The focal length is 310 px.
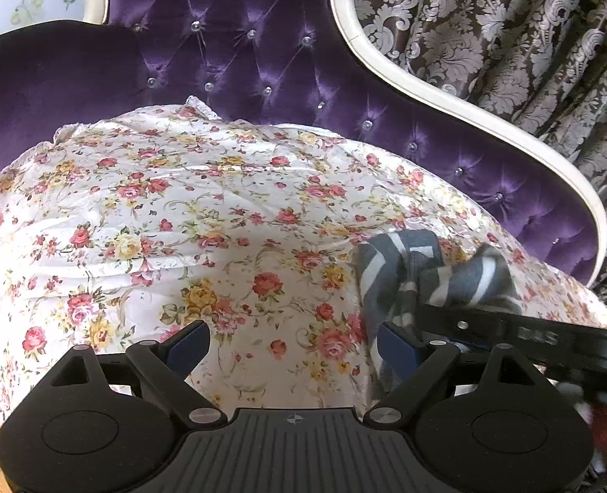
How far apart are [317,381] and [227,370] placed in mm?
65

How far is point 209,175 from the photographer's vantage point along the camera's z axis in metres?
0.34

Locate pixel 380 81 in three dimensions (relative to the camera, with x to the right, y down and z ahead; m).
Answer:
(0.141, -0.301, 0.486)

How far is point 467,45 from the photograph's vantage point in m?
0.40

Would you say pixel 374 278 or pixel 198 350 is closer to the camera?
pixel 198 350

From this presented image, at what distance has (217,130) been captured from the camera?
412 mm

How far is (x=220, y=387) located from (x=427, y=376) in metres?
0.16

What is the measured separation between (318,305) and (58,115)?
0.44m

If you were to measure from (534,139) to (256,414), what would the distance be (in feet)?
2.14

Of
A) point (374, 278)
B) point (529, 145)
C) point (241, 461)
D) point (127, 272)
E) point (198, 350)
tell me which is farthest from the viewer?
point (529, 145)

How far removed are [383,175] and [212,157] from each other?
27.0 centimetres

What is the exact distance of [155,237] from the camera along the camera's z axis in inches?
10.14

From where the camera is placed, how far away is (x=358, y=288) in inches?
10.89

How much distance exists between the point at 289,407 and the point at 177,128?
400 millimetres

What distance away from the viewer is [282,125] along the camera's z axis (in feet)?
1.74

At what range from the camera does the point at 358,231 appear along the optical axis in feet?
1.11

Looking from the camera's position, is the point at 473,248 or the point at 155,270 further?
the point at 473,248

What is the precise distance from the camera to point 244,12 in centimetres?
40.7

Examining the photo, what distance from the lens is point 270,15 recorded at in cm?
41.8

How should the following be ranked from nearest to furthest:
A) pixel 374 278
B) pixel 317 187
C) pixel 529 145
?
pixel 374 278 → pixel 317 187 → pixel 529 145

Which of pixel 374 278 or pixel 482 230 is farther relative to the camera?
pixel 482 230

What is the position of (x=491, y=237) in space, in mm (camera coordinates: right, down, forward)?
(332, -18, 467)

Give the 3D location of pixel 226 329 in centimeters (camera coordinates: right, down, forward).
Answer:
(-5.7, 6.2, 21.8)
